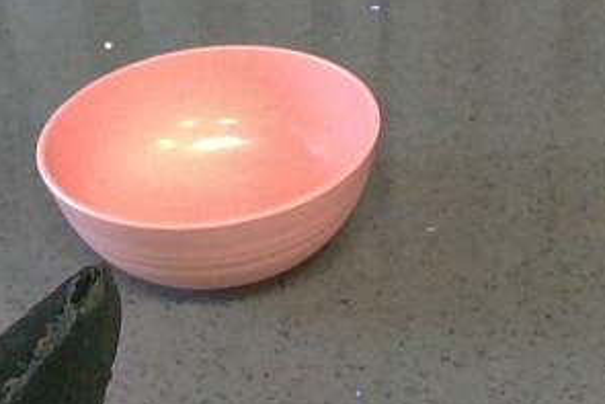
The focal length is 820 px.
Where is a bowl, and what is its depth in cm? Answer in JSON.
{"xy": [204, 165], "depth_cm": 39.9}
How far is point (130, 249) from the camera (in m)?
0.29
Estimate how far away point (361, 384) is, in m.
0.29
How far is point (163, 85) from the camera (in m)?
0.39
